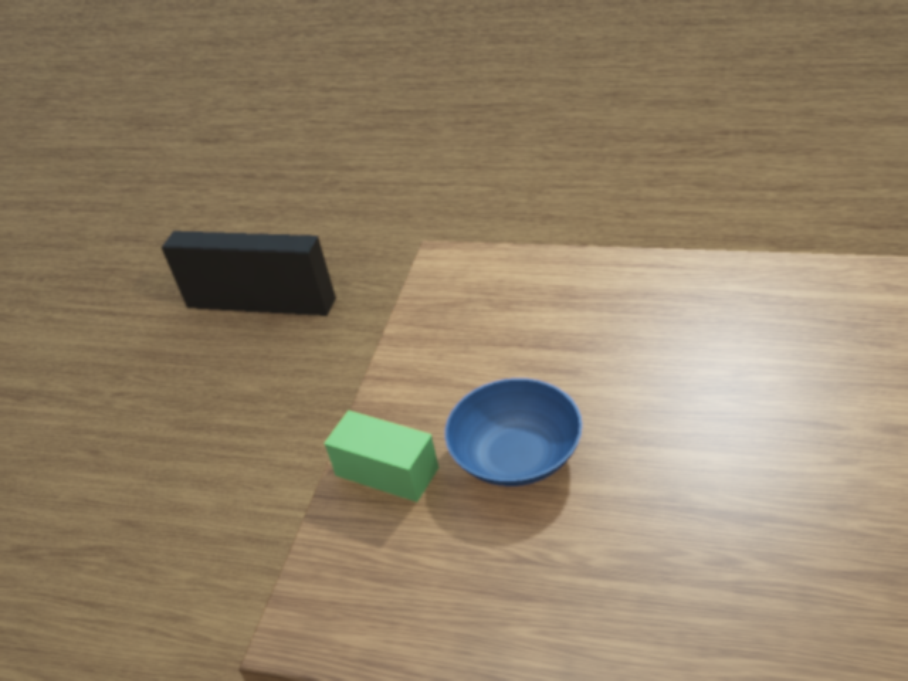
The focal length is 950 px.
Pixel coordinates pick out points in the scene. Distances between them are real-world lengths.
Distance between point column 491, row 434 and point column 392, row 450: 11.9 cm
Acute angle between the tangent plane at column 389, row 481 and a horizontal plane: 90°
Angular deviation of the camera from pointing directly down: 48°
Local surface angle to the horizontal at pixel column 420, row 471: 90°
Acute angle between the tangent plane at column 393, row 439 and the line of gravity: 90°
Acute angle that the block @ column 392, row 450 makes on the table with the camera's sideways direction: 27°
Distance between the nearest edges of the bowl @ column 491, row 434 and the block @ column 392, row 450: 1.2 cm
